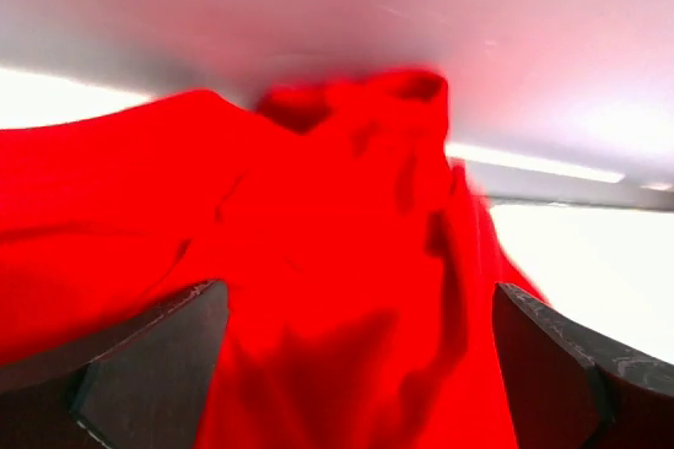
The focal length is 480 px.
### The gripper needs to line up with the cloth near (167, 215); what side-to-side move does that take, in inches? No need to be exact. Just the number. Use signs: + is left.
+2

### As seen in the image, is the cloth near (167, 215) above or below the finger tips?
above

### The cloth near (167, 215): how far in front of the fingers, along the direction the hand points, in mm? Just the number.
20

